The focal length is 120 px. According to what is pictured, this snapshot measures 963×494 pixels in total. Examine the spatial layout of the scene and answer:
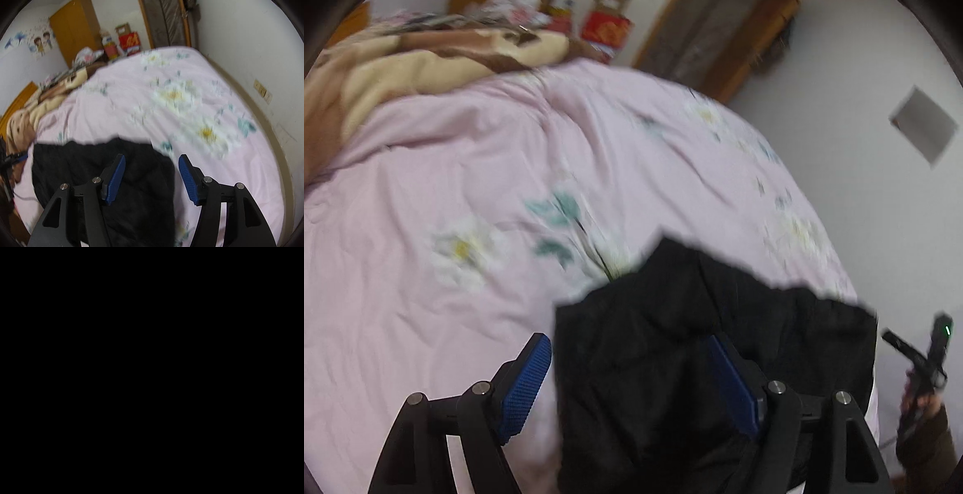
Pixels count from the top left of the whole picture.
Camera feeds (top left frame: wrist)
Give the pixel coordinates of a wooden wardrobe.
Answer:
(74, 32)

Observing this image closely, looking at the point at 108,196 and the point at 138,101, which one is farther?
the point at 138,101

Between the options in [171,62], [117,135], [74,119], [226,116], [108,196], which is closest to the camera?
[108,196]

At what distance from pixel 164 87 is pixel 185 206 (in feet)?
1.43

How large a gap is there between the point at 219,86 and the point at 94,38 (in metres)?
2.27

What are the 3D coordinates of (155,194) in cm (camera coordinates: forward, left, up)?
(19.6, -0.7, -12.5)

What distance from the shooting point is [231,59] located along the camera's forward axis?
961 millimetres

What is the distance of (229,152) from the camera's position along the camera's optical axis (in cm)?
22.2

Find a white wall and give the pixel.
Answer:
[247,47]

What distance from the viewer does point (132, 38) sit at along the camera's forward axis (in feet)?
5.98

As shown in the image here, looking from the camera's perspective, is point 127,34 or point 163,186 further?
point 127,34

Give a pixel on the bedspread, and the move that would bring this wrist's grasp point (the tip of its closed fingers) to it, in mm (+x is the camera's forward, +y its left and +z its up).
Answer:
(190, 79), offset (300, -157, 231)

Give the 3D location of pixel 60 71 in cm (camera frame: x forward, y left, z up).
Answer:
(156.4, 179.9, 110.9)

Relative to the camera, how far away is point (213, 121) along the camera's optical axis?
28.5 cm

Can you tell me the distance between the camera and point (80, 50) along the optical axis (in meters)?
1.56

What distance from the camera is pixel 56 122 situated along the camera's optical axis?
1.895ft

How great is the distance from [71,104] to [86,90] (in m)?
0.17

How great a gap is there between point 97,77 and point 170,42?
2.28 meters

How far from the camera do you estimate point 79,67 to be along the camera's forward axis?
56.23 inches

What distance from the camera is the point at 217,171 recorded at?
0.21 meters
